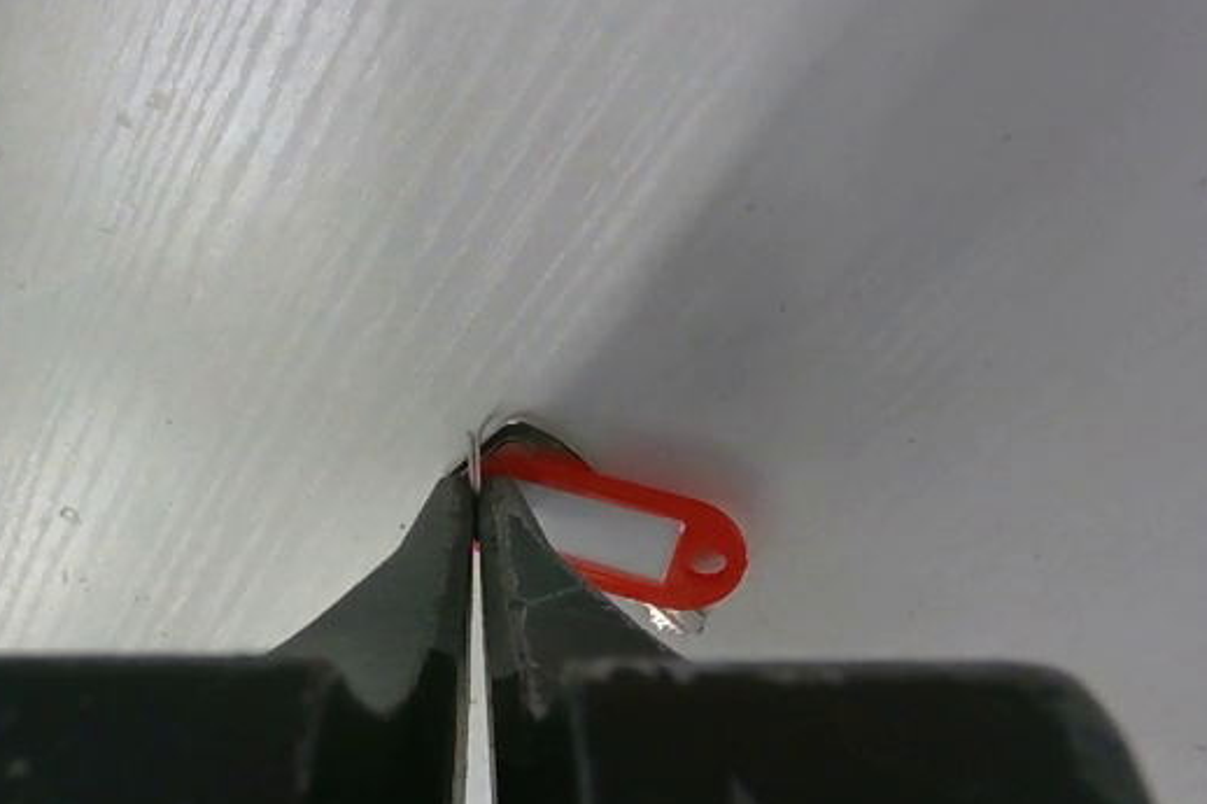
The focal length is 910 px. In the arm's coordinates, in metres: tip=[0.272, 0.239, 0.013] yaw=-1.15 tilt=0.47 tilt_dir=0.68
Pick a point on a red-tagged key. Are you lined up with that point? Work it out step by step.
Red-tagged key: pixel (627, 534)
Going straight down, the gripper lands at: (481, 479)
Error right in the image ≈ 0.025 m
Error up in the image ≈ -0.009 m
Image right, in the arm's axes = (cos(yaw), sin(yaw)) = (cos(-1.15), sin(-1.15)) = (0.408, -0.913)
Image up, in the arm's axes = (-sin(yaw), cos(yaw)) = (0.913, 0.408)
Move = error right × image right + error up × image up = 0.025 × (0.408, -0.913) + (-0.009) × (0.913, 0.408) = (0.002, -0.026) m
Goal = tip + move = (0.272, 0.239) + (0.002, -0.026) = (0.274, 0.213) m
Distance to move = √(0.002² + (-0.026)²) = 0.026 m
Lined up (within 0.02 m)? 0.026 ≥ 0.02, so no
